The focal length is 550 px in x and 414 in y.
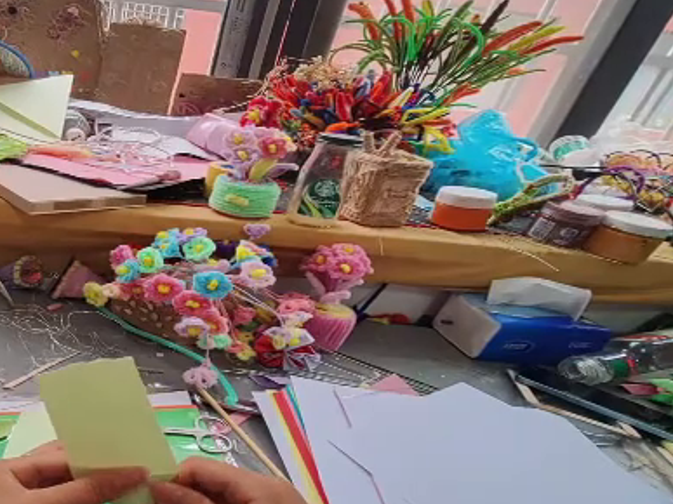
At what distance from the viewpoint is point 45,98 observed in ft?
2.758

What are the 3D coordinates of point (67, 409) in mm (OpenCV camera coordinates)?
(-127, 103, 241)

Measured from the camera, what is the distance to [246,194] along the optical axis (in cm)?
56.8

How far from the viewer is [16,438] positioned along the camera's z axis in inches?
12.80

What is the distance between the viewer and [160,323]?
51.5 cm

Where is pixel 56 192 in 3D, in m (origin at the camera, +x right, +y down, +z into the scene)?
(-0.270, -0.081, 0.494)

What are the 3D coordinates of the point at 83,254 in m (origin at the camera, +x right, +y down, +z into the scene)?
(-0.268, 0.002, 0.552)

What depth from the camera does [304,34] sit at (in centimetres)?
109.2

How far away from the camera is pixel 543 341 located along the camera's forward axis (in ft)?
2.314

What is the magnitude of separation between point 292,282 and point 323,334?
0.107 metres

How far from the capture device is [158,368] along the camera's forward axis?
47.1cm

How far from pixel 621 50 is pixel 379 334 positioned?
3.393 feet

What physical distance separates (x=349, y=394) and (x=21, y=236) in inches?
14.72

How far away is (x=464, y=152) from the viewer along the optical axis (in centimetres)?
86.6

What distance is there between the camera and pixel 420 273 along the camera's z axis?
0.676m
